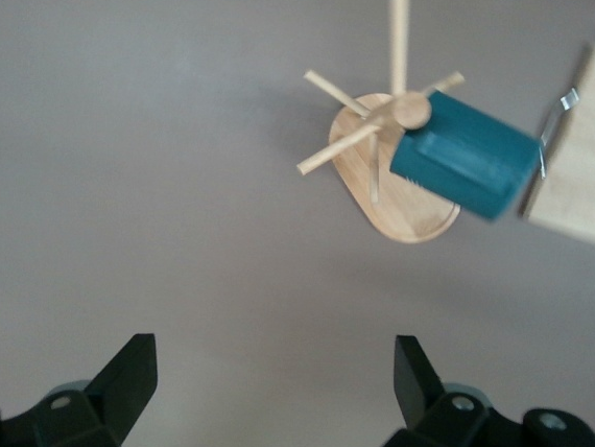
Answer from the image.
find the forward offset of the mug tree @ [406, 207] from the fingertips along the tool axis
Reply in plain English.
The forward offset of the mug tree @ [406, 207] from the gripper's fingertips along the tool axis is 39.9 centimetres.

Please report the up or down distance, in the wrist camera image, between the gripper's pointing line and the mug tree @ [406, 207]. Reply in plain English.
In the eye-in-hand camera, the up/down gap between the gripper's aim and the mug tree @ [406, 207] is 2.6 centimetres up.

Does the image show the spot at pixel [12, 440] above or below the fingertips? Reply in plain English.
In the image, the spot at pixel [12, 440] is below the fingertips.

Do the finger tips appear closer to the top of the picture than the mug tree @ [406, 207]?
No.

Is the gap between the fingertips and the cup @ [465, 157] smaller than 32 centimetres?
yes

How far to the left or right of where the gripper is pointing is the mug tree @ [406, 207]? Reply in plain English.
The arm's lateral step to align the jaws with the mug tree @ [406, 207] is 15.6 centimetres right.

